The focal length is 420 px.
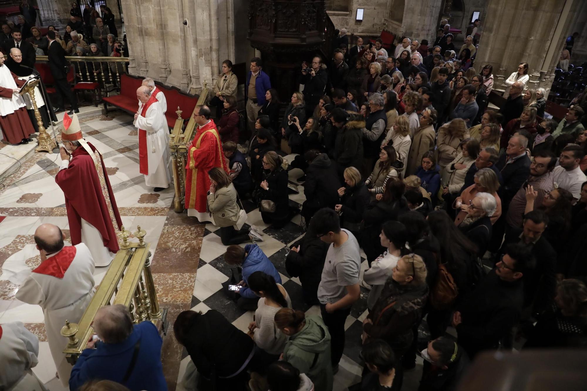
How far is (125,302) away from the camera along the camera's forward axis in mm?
3172

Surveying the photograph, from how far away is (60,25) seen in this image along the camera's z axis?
57.3 feet

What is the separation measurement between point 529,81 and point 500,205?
660 centimetres

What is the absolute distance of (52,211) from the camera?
5.96 metres

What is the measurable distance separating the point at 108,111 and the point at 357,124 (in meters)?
6.63

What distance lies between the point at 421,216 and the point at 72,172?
11.5ft

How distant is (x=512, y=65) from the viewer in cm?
952

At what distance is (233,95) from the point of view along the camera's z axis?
764 centimetres

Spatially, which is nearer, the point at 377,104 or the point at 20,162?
the point at 377,104

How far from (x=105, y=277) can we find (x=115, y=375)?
3.18 ft

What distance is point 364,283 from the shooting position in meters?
4.76

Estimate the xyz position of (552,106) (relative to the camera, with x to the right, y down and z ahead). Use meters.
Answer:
(4.92, -1.69, 7.91)

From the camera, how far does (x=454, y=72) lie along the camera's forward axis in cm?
879

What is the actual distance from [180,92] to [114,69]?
348 centimetres

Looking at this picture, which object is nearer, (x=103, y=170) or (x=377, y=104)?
(x=103, y=170)

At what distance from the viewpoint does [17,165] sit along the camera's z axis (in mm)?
7043

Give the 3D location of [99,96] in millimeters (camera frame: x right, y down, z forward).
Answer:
(-4679, -2384, 10062)

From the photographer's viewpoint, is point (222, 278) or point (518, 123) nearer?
point (222, 278)

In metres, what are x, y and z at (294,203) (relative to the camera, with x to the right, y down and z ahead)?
(0.02, 0.12, 6.25)

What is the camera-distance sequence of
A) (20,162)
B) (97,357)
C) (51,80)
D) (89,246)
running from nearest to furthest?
1. (97,357)
2. (89,246)
3. (20,162)
4. (51,80)

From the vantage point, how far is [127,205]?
6.16 metres

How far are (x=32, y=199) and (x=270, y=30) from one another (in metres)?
4.65

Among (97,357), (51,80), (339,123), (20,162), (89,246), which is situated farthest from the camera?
(51,80)
